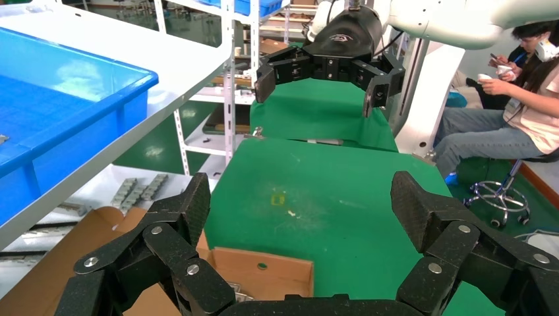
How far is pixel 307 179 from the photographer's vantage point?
771 millimetres

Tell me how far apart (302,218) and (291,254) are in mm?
103

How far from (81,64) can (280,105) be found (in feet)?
3.32

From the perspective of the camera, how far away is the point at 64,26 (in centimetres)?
64.0

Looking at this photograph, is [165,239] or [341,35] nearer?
[165,239]

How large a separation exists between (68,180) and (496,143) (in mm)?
1912

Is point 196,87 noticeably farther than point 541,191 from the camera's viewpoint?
No

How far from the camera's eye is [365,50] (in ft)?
1.03

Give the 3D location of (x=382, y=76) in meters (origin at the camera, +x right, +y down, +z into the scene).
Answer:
(0.092, -0.076, 0.256)

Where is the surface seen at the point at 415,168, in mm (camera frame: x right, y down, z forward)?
(398, 20, 840)

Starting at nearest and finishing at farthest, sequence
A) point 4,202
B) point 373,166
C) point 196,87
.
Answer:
point 4,202
point 196,87
point 373,166

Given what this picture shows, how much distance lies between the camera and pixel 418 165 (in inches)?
33.41

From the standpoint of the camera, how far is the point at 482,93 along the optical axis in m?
2.27

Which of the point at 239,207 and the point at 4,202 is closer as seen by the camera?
the point at 4,202

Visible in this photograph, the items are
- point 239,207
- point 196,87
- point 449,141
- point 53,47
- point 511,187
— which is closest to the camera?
point 53,47

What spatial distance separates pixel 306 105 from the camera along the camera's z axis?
135.2cm

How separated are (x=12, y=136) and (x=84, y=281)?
35.1 centimetres

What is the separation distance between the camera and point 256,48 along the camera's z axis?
1.35 m

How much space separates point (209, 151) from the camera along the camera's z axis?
5.703 feet

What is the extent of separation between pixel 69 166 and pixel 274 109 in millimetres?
1136

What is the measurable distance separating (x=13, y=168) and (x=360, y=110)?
1274mm

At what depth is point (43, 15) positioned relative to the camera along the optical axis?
2.139ft

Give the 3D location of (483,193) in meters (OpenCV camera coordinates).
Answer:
(1.487, 0.232, 2.080)
